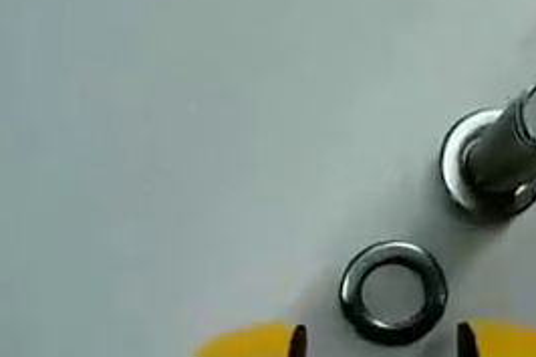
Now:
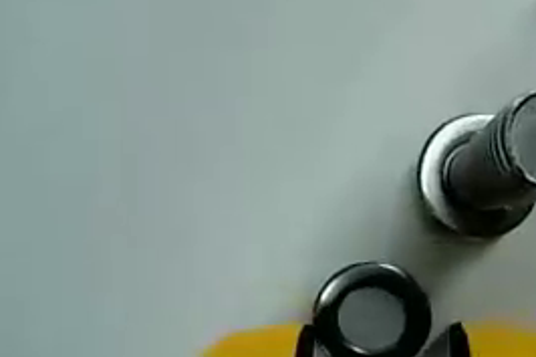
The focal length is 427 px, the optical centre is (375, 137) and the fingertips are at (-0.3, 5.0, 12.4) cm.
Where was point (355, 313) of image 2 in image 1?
[378, 289]
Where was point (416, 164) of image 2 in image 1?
[437, 155]
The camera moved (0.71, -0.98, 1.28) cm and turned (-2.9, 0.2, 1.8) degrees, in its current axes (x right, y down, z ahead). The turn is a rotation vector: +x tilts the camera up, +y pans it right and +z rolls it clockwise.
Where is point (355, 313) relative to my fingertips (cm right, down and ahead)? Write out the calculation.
Same point in image 1: (378, 289)
Lens distortion: large, but it mostly cancels out here
With the camera's turn undone = (378, 289) rotated by (2.9, -0.2, -1.8) degrees = (381, 265)
Disparity in y = 265 - 313 = -48 px
Pixels from centre = 265 - 137 = 128 px
Depth = (focal length * move down - pixels from centre * move ahead) / disparity = (427 * (-0.98) - 128 * 1.28) / (-48) = (-418.46 - 163.84) / (-48) = -582.3 / (-48) = 12.1 cm
Right of the camera ≈ -0.6 cm
Down from the camera ≈ 5.3 cm
Offset = (right, down, depth) - fingertips = (-0.6, 5.3, 12.1) - (-0.3, 5.0, 12.4) = (-0.3, 0.3, -0.3) cm
If I closed now, would that point be between the fingertips? yes
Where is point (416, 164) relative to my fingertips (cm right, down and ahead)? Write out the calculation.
Same point in image 1: (437, 155)
Lens distortion: small
With the camera's turn undone = (437, 155) rotated by (2.9, -0.2, -1.8) degrees = (436, 131)
Disparity in y = 131 - 164 = -33 px
Pixels from centre = 131 - 137 = -6 px
Depth = (focal length * move down - pixels from centre * move ahead) / disparity = (427 * (-0.98) - (-6) * 1.28) / (-33) = (-418.46 - (-7.68)) / (-33) = -410.78 / (-33) = 12.4 cm
Right of the camera = (x - centre x) * depth / focal length = (416 - 375) * 12.4 / 427 = 1.2 cm
Down from the camera = (y - centre y) * depth / focal length = (164 - 137) * 12.4 / 427 = 0.8 cm
Offset = (right, down, depth) - fingertips = (1.2, 0.8, 12.4) - (-0.3, 5.0, 12.4) = (1.5, -4.2, 0.0) cm
If I closed now, would that point be between the fingertips? no
